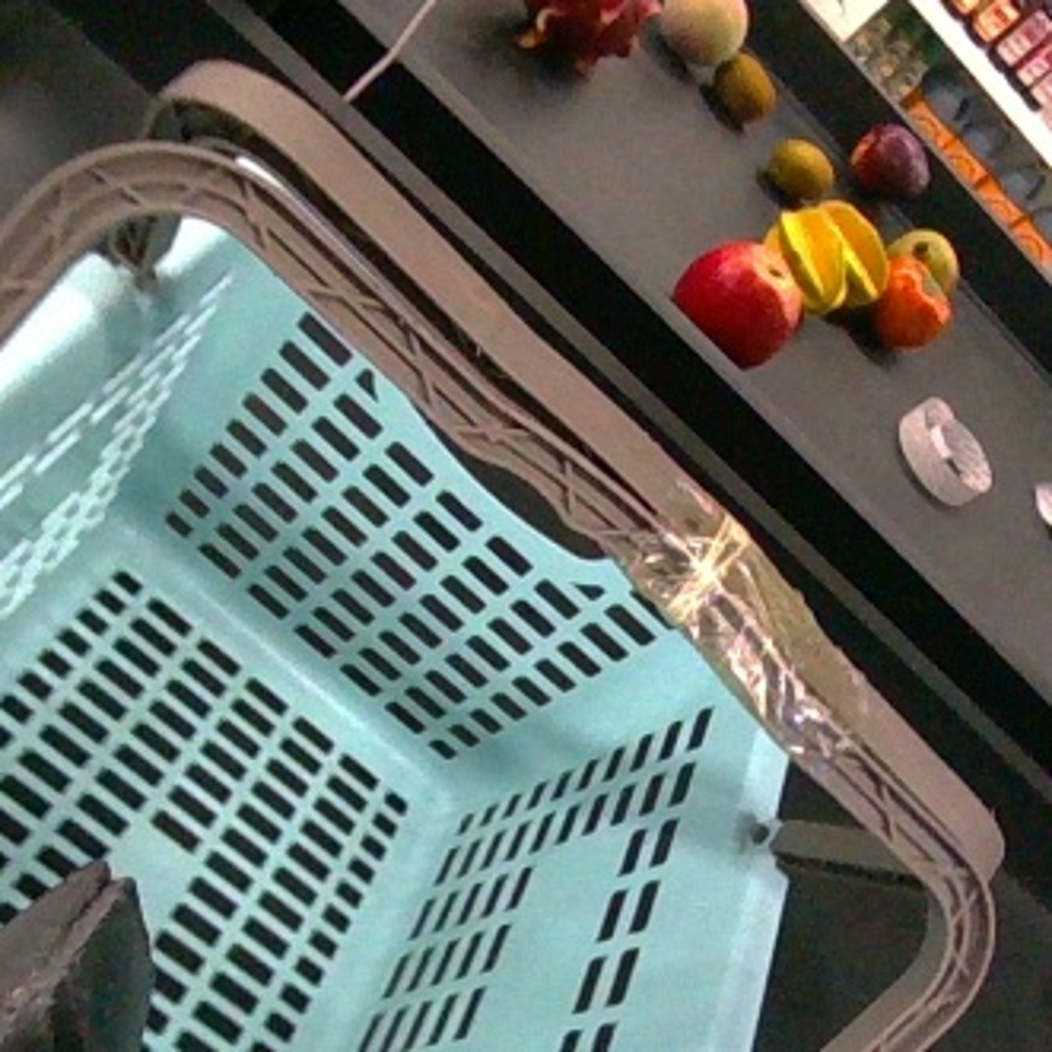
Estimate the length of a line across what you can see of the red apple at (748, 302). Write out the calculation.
Actual size: about 9.5 cm
Opposite edges: (701, 255), (786, 340)
Size in the image = sqrt((786 - 701)^2 + (340 - 255)^2) = 120 px
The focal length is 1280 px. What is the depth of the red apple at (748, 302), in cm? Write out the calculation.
Distance from the camera = focal length * actual size / size in the image = 1280 * 9.5 / 120 = 101.3 cm
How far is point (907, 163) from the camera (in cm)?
139.9
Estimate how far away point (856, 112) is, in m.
1.438
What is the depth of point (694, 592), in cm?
27.0
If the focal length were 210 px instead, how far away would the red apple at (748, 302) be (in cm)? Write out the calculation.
Distance from the camera = focal length * actual size / size in the image = 210 * 9.5 / 120 = 16.6 cm
